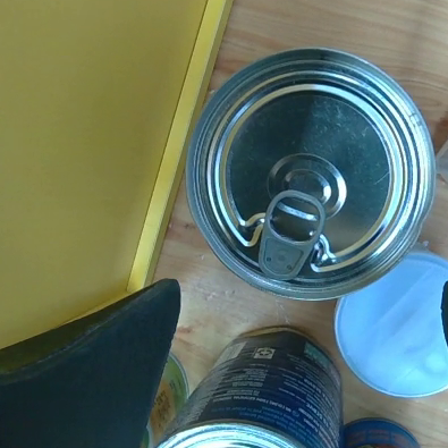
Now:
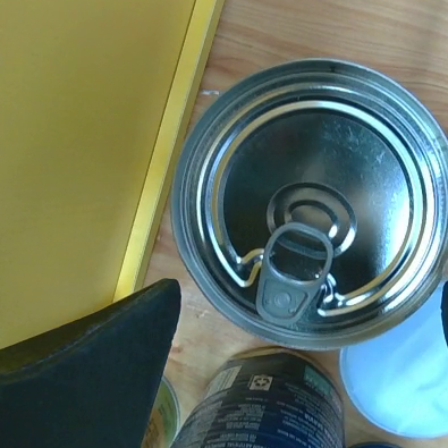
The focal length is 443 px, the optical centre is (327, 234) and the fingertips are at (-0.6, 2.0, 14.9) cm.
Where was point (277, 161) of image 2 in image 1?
[275, 134]
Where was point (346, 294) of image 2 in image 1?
[337, 252]
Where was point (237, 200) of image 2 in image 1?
[242, 170]
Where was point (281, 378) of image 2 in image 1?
[283, 350]
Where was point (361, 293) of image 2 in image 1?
[350, 251]
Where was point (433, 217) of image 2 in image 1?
[411, 183]
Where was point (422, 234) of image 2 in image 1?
[402, 198]
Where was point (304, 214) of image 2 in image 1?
[300, 183]
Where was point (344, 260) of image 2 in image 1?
[335, 222]
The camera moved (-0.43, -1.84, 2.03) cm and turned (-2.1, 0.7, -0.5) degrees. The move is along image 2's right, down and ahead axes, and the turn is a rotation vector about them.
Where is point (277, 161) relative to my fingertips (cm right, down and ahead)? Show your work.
In image 1: (275, 134)
Lens distortion: small
Without the rotation = (275, 134) rotated by (2.1, -0.7, 0.5) degrees = (270, 116)
Parallax in y = 116 - 161 = -45 px
Pixels from centre = 116 - 234 = -118 px
Depth = (focal length * move down - pixels from centre * move ahead) / parallax = (443 * (-1.84) - (-118) * 2.03) / (-45) = (-815.12 - (-239.54)) / (-45) = -575.58 / (-45) = 12.8 cm
Right of the camera = (x - centre x) * depth / focal length = (277 - 327) * 12.8 / 443 = -1.4 cm
Down from the camera = (y - centre y) * depth / focal length = (161 - 234) * 12.8 / 443 = -2.1 cm
From the fingertips = (right, down, depth) - fingertips = (-1.4, -2.1, 12.8) - (-0.6, 2.0, 14.9) = (-0.8, -4.1, -2.1) cm
Between the fingers? no
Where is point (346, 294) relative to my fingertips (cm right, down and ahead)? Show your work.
In image 1: (337, 252)
Lens distortion: small
Without the rotation = (337, 252) rotated by (2.1, -0.7, 0.5) degrees = (331, 236)
Parallax in y = 236 - 294 = -58 px
Pixels from centre = 236 - 234 = 2 px
Depth = (focal length * move down - pixels from centre * move ahead) / parallax = (443 * (-1.84) - 2 * 2.03) / (-58) = (-815.12 - 4.06) / (-58) = -819.18 / (-58) = 14.1 cm
Right of the camera = (x - centre x) * depth / focal length = (346 - 327) * 14.1 / 443 = 0.6 cm
Down from the camera = (y - centre y) * depth / focal length = (294 - 234) * 14.1 / 443 = 1.9 cm
From the fingertips = (right, down, depth) - fingertips = (0.6, 1.9, 14.1) - (-0.6, 2.0, 14.9) = (1.2, -0.1, -0.8) cm
Between the fingers? yes
